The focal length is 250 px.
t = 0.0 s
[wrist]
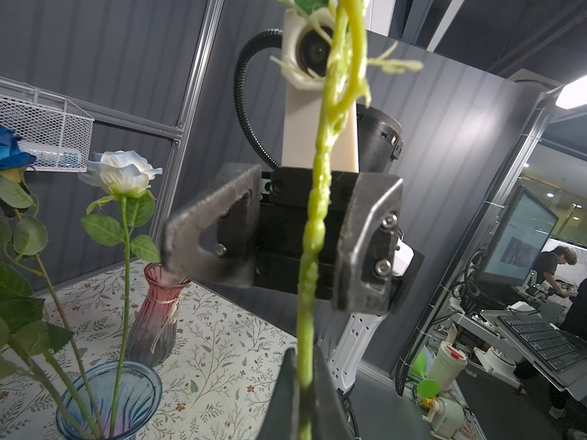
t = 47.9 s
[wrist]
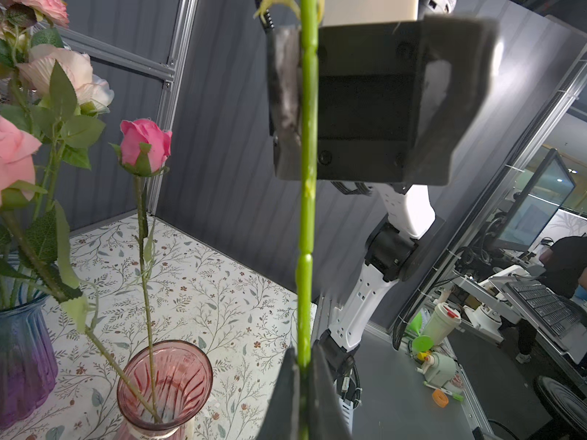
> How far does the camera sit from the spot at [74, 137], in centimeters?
The distance between the lens and the spot at [74, 137] is 30.9 cm.
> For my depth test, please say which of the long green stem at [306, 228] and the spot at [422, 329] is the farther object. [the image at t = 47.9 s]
Of the two, the long green stem at [306, 228] and the spot at [422, 329], the farther is the spot at [422, 329].
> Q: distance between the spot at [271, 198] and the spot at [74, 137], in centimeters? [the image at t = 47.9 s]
As the crow flies, the spot at [271, 198] to the spot at [74, 137] is 57.4 cm.
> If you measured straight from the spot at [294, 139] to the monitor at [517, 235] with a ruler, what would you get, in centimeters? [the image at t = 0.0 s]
As the crow flies, the spot at [294, 139] to the monitor at [517, 235] is 73.1 cm.
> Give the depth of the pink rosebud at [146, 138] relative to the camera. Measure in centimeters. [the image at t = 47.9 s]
The camera sees the pink rosebud at [146, 138] at a depth of 27.8 cm.
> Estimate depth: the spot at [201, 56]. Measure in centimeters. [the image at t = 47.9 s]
The camera is separated from the spot at [201, 56] by 77.1 cm.
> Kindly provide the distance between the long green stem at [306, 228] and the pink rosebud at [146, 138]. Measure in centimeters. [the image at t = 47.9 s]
The long green stem at [306, 228] and the pink rosebud at [146, 138] are 27.0 cm apart.
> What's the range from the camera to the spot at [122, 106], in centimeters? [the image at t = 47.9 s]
Measured from the camera, the spot at [122, 106] is 70.1 cm away.
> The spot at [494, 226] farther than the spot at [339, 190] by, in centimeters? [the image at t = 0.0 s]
The difference in camera distance, the spot at [494, 226] minus the spot at [339, 190], is 56.2 cm.
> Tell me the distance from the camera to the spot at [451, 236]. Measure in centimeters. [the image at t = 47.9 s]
By my estimate, the spot at [451, 236] is 75.4 cm from the camera.
